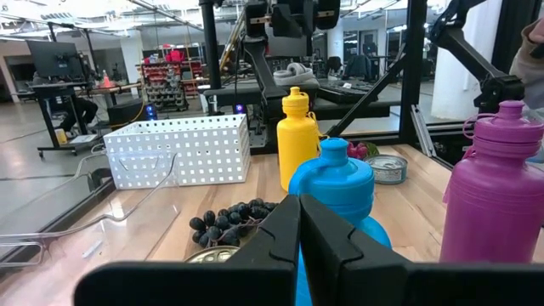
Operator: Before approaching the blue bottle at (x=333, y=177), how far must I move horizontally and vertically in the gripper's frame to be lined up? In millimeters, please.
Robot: right: 31 millimetres, down: 25 millimetres
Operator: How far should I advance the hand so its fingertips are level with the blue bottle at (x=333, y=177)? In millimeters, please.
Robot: about 79 millimetres
